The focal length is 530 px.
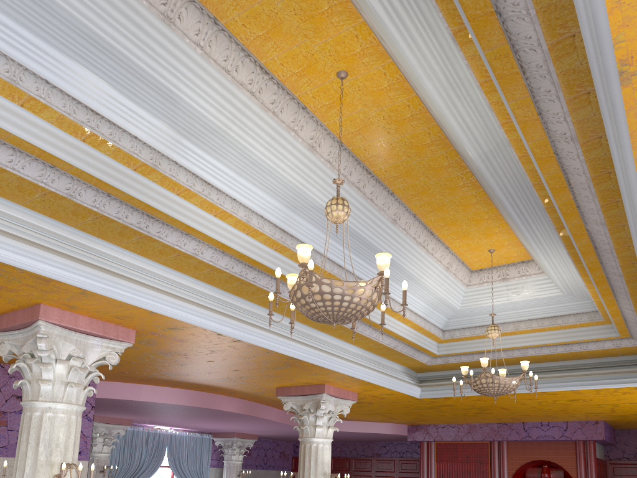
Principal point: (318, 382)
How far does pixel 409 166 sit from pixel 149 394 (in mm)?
6200

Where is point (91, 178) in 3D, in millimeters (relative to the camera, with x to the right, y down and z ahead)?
(-1707, -1535, 4011)

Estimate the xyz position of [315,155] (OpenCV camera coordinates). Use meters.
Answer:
(-0.03, -2.14, 5.03)

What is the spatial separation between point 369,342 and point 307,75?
4.39 metres

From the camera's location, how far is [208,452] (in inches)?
651

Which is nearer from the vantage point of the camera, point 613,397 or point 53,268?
point 53,268

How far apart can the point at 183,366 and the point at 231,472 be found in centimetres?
926

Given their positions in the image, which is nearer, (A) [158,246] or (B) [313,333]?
(A) [158,246]

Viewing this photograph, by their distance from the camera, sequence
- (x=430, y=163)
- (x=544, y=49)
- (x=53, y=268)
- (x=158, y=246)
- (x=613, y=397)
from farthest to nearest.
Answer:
(x=613, y=397) → (x=430, y=163) → (x=158, y=246) → (x=53, y=268) → (x=544, y=49)

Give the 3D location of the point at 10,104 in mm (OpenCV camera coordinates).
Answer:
(-2013, -1819, 3487)

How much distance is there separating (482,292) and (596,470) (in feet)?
22.7

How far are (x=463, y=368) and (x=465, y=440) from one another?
7.43 metres

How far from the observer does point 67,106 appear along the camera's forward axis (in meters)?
3.65

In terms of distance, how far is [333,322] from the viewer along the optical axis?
393 centimetres

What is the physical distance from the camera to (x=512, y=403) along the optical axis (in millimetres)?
10213

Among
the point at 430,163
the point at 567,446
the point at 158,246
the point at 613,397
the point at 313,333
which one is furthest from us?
the point at 567,446

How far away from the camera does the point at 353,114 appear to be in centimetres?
476

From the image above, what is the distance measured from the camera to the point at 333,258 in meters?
6.34

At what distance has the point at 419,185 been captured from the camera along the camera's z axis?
588 centimetres

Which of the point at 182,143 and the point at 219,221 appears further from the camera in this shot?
the point at 219,221

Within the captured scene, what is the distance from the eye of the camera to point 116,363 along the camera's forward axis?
5.73 meters

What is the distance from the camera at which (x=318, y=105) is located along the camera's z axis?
4.66m

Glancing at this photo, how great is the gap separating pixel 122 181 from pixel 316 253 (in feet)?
7.97
